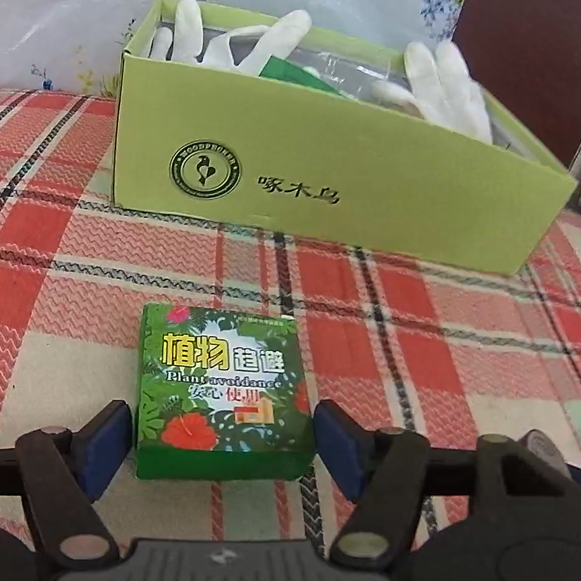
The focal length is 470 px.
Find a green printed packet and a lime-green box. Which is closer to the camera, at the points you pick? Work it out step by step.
Green printed packet: at (224, 408), depth ≈ 13.9 cm
Lime-green box: at (214, 144), depth ≈ 22.2 cm
Comparison: 13.9 < 22.2
Closer to the camera: green printed packet
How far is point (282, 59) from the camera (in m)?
0.283
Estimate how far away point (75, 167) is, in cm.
27.1
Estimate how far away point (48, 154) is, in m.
0.273
